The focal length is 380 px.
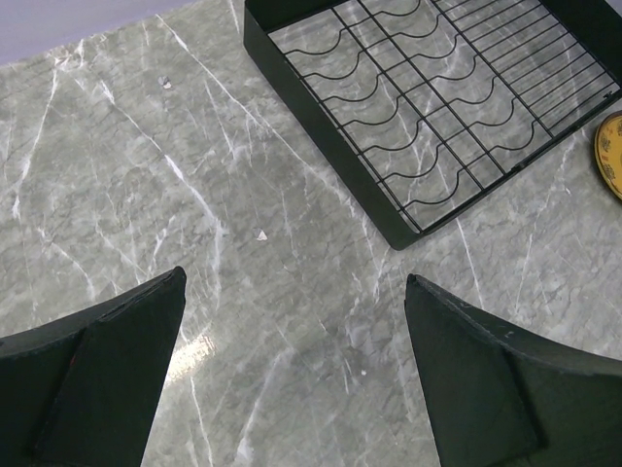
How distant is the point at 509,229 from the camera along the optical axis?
420mm

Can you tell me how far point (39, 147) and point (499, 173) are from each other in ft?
1.57

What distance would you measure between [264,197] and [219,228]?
0.06 m

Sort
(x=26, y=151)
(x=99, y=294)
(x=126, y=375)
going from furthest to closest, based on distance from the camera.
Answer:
1. (x=26, y=151)
2. (x=99, y=294)
3. (x=126, y=375)

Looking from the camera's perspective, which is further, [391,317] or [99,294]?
[391,317]

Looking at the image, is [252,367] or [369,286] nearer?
[252,367]

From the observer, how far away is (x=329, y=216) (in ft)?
1.28

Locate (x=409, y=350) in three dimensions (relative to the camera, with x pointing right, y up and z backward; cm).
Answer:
(9.5, -10.9, -36.2)

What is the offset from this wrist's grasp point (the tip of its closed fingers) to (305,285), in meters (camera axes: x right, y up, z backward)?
(0.002, -0.030, -0.216)

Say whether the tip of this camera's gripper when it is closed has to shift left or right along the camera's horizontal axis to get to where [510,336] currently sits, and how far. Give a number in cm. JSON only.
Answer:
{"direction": "right", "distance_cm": 5.2}

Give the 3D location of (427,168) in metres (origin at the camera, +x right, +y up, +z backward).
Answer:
(0.131, 0.075, -0.422)

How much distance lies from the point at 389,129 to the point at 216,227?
0.21m

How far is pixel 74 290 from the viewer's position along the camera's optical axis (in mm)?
331

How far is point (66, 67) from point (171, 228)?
21.0cm

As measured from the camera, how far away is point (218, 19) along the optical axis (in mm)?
442

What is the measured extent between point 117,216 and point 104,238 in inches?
0.93

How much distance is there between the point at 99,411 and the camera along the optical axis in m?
0.09

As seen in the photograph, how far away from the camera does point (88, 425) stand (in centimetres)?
8.6

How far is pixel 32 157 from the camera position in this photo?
14.14 inches

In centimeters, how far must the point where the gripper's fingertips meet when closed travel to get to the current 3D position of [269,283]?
21.5

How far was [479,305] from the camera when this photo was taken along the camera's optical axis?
1.270ft

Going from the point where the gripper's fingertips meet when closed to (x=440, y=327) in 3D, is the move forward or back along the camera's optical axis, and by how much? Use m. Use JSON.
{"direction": "back", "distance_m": 0.040}

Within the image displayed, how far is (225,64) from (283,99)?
3.32 inches

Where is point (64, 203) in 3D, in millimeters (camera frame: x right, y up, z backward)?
(-228, 30, -351)

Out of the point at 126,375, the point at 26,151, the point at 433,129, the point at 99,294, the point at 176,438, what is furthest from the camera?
the point at 433,129

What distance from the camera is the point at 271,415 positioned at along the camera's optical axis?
32.6cm

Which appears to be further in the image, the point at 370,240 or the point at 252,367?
the point at 370,240
